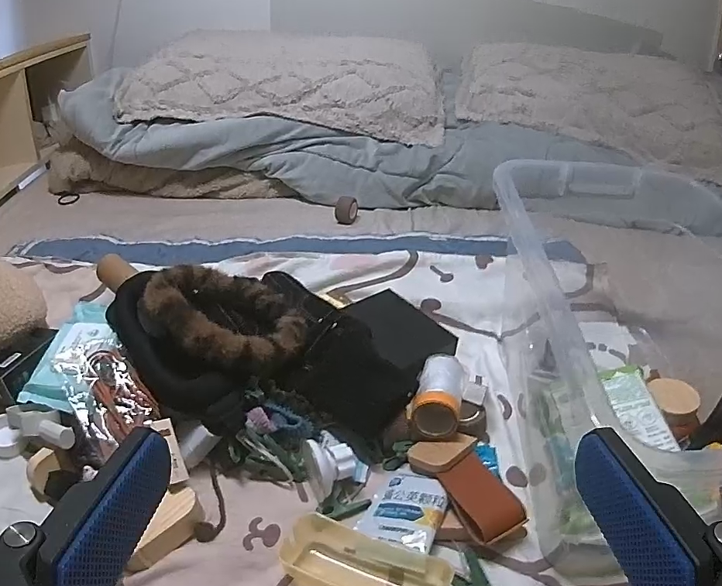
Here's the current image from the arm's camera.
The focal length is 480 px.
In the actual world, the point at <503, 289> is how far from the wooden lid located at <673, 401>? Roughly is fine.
263 mm.
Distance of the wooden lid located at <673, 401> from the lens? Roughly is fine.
410 mm.
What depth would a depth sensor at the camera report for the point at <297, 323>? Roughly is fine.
462 mm.
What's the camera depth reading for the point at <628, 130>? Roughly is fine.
856 mm.
